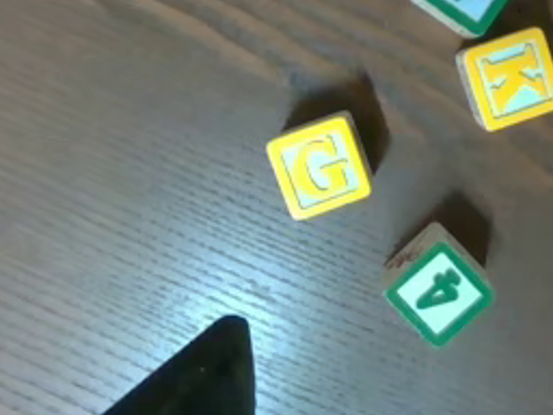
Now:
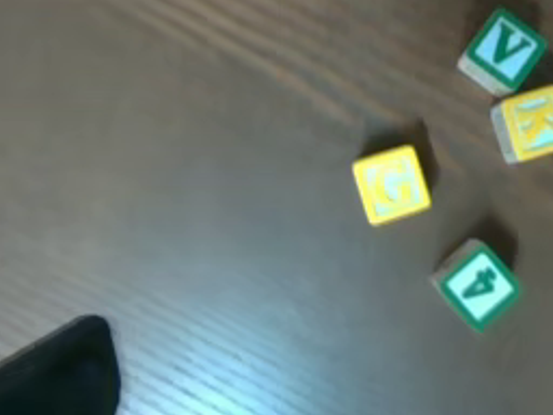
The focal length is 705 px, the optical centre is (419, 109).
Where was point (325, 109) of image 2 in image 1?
[237, 62]
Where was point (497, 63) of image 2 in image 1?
[457, 0]
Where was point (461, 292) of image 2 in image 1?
[415, 302]
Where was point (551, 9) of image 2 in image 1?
out of view
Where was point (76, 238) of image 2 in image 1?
out of view
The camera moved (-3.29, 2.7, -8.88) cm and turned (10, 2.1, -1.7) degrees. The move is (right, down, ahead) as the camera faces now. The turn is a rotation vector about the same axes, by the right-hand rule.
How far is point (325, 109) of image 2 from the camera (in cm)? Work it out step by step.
Match in image 1: (237, 62)
Lens distortion: small
With the camera's turn undone = (237, 62) rotated by (-10, -2.1, 1.7) degrees = (208, 180)
Parallax in x = 208 - 325 = -117 px
Pixels from centre = 208 - 419 = -211 px
Depth = (focal length · move right - pixels from centre · move ahead) / parallax = (705 · (-3.29) - (-211) · (-8.88)) / (-117) = (-2319.45 - 1873.68) / (-117) = -4193.13 / (-117) = 35.8 cm
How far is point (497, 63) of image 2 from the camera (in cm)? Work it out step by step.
Match in image 1: (457, 0)
Lens distortion: small
With the camera's turn undone = (457, 0) rotated by (-10, -2.1, 1.7) degrees = (432, 125)
Parallax in x = 432 - 497 = -65 px
Pixels from centre = 432 - 419 = 13 px
Depth = (focal length · move right - pixels from centre · move ahead) / parallax = (705 · (-3.29) - 13 · (-8.88)) / (-65) = (-2319.45 - (-115.44)) / (-65) = -2204.01 / (-65) = 33.9 cm
